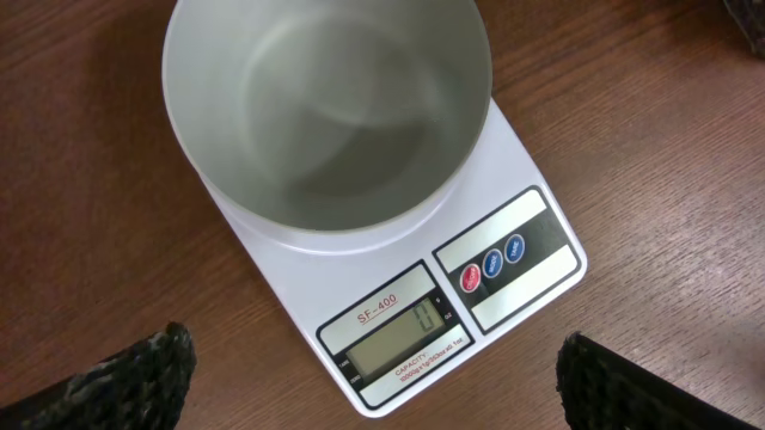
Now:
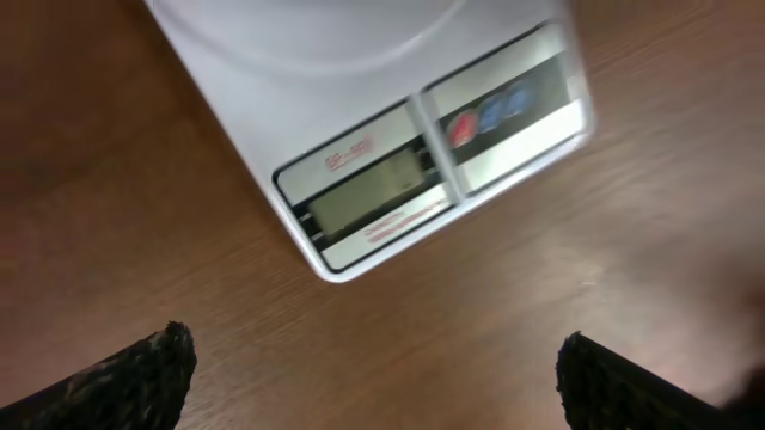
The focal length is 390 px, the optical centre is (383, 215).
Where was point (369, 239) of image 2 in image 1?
[401, 378]
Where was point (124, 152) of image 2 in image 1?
[205, 316]
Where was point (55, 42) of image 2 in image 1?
[162, 240]
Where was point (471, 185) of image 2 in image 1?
[486, 324]
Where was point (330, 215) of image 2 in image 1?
[365, 360]
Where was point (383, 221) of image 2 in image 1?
[410, 361]
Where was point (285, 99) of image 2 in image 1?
[324, 272]
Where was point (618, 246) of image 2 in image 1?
[641, 365]
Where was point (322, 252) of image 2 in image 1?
[360, 392]
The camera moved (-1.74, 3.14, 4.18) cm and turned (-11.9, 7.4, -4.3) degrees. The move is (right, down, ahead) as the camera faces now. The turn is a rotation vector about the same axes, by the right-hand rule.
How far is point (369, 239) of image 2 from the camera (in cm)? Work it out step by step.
Match in image 1: (401, 378)
Lens distortion: small
Without the rotation = (401, 378) rotated by (11.9, -7.4, 4.3) degrees = (342, 289)
Disparity in y = 289 - 239 = 50 px
Pixels from centre = 289 - 215 = 74 px
Depth = (focal length * move down - pixels from centre * move ahead) / disparity = (390 * 3.14 - 74 * 4.18) / 50 = (1224.6 - 309.32) / 50 = 915.28 / 50 = 18.3 cm
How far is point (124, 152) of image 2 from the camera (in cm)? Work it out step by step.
Match in image 1: (205, 316)
Lens distortion: small
Without the rotation = (205, 316) rotated by (11.9, -7.4, 4.3) degrees = (142, 221)
Disparity in y = 221 - 152 = 69 px
Pixels from centre = 221 - 215 = 6 px
Depth = (focal length * move down - pixels from centre * move ahead) / disparity = (390 * 3.14 - 6 * 4.18) / 69 = (1224.6 - 25.08) / 69 = 1199.52 / 69 = 17.4 cm
